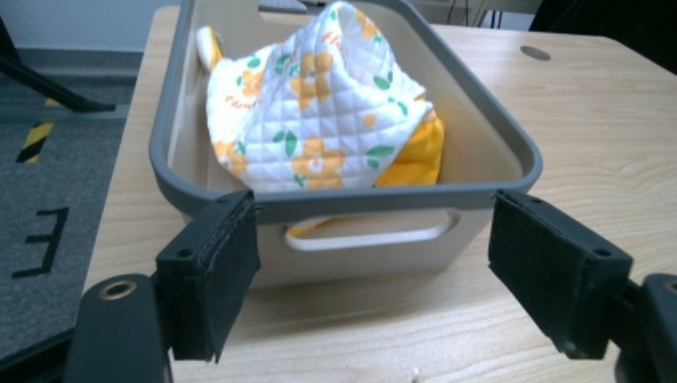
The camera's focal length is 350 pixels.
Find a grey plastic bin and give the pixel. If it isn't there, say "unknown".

(511,150)

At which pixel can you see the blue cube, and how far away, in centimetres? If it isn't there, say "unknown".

unknown

